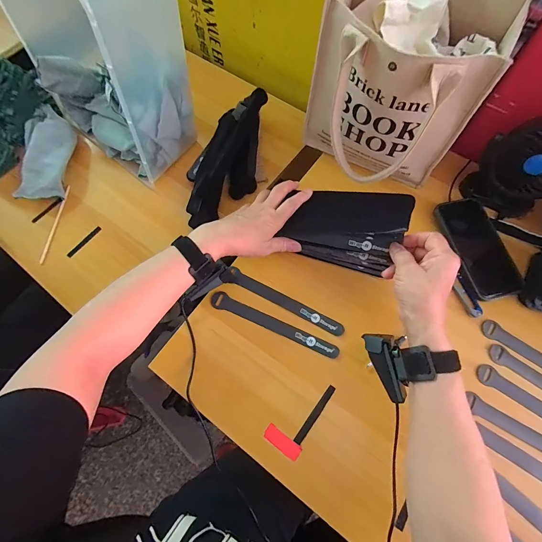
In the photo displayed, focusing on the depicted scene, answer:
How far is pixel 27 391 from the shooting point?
0.26 metres

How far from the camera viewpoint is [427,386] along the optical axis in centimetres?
29.9

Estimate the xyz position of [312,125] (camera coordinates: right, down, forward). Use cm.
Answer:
(7.1, -24.7, 49.1)

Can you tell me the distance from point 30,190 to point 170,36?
37.5cm

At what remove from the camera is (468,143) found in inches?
20.33

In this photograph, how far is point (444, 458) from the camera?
10.86 inches

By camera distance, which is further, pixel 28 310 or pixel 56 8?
pixel 28 310

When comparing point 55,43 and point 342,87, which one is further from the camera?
point 55,43

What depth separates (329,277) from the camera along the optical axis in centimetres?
43.4

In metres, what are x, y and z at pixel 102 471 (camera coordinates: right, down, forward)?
(-0.496, 0.589, 0.849)

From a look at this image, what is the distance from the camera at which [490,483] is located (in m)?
0.26

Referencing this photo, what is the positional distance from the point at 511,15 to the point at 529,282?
13.37 inches

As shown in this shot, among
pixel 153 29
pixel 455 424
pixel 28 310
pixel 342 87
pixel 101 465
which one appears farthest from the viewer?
pixel 101 465

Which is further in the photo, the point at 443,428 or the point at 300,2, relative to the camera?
the point at 300,2

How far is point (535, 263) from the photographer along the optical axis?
0.43 meters

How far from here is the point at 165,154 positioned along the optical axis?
0.55 m

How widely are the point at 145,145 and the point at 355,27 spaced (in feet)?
1.17

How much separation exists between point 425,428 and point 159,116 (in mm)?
577

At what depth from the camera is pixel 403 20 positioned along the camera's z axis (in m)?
0.36

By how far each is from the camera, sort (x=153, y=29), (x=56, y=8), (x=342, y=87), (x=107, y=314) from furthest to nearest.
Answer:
(x=56, y=8) → (x=153, y=29) → (x=342, y=87) → (x=107, y=314)

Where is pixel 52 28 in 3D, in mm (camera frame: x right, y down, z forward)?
(-377, -419, 499)

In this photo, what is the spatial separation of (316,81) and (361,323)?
36.0 cm

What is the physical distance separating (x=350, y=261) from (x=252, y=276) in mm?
152
